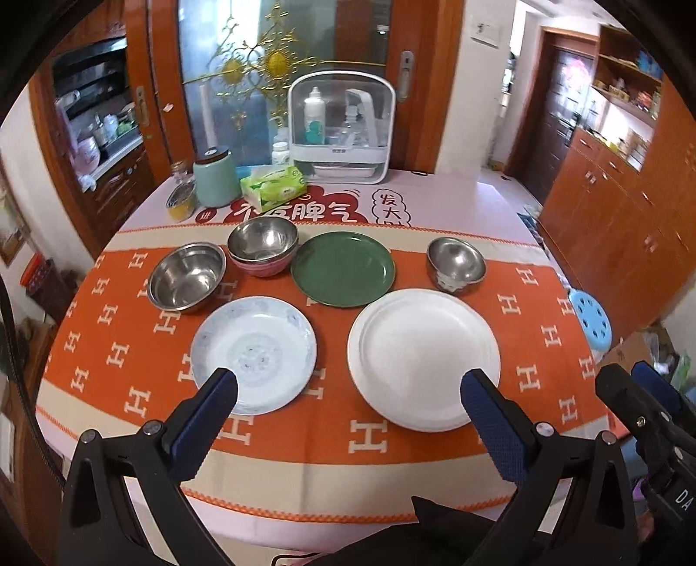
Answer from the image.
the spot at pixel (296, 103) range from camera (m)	0.507
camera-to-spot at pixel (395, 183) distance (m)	0.690
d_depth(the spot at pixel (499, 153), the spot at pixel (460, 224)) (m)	2.007
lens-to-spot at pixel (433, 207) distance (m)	0.623
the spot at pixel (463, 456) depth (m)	0.280
